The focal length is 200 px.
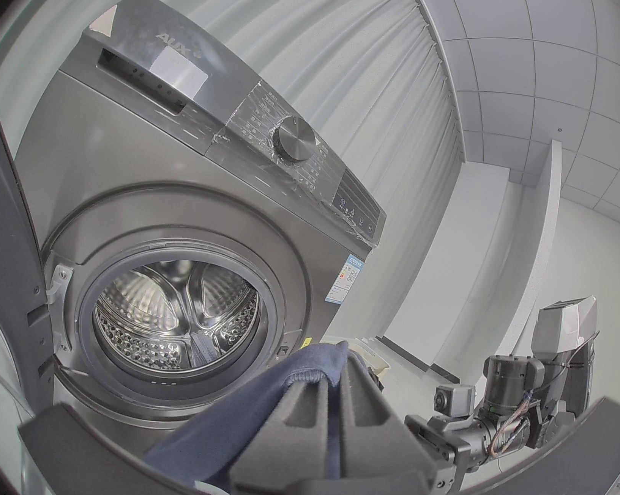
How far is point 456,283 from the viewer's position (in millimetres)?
1963

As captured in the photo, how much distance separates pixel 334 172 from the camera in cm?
30.8

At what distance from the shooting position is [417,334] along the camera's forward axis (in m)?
2.041

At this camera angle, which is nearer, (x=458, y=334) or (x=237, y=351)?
(x=237, y=351)

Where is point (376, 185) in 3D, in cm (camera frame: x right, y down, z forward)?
(44.5, -42.4, 126.2)

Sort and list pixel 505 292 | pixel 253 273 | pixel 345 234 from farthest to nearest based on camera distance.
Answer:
pixel 505 292 → pixel 345 234 → pixel 253 273

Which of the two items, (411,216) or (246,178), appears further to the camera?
(411,216)

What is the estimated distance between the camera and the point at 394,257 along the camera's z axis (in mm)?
1748

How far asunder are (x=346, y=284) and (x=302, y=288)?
0.390 feet

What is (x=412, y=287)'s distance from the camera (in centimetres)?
228.1

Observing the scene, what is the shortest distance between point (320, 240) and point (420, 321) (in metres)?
2.354

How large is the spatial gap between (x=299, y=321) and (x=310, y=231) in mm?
191

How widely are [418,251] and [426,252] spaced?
30.6 cm

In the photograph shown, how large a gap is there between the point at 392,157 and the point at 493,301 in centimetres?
208.7

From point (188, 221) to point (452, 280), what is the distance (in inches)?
102.86

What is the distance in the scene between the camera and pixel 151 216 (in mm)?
191

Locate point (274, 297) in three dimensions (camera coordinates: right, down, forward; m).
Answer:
(-0.060, 0.085, 0.328)

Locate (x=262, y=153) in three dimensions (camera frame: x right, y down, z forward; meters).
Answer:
(-0.059, -0.113, 0.223)

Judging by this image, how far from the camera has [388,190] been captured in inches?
53.54

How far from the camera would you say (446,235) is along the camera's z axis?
221.8 centimetres

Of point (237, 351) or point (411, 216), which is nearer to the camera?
point (237, 351)

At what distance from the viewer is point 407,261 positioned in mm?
1972

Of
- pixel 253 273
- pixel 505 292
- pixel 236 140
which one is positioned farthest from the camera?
pixel 505 292
